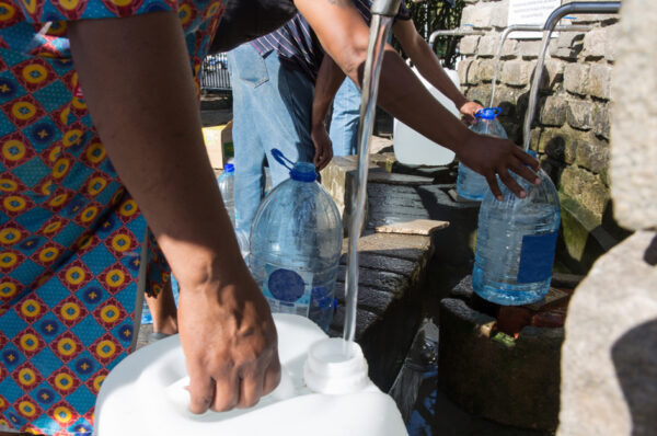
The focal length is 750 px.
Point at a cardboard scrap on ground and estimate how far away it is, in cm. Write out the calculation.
Position in the image: (413, 227)
Edges: (376, 229), (448, 225)
Size in the image = sqrt((448 - 376)**2 + (229 - 225)**2) = 72 px
True size ~ 16.1 cm
Depth = focal length * true size / size in the image = 750 * 16.1 / 72 = 167.7 cm
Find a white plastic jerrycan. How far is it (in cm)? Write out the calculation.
Position in the image: (421, 142)
Edges: (412, 164), (448, 69)
Size in the image = sqrt((448 - 412)**2 + (164 - 69)**2) = 102 px
True size ~ 37.2 cm
Depth = focal length * true size / size in the image = 750 * 37.2 / 102 = 273.5 cm
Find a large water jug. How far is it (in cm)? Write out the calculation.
Position in the image: (297, 247)
Edges: (295, 163), (301, 314)
Size in the image = sqrt((301 - 295)**2 + (314 - 163)**2) = 151 px
True size ~ 27.3 cm
Depth = focal length * true size / size in the image = 750 * 27.3 / 151 = 135.6 cm
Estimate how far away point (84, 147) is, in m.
0.978
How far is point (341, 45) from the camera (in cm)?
111.6
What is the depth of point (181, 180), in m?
0.811
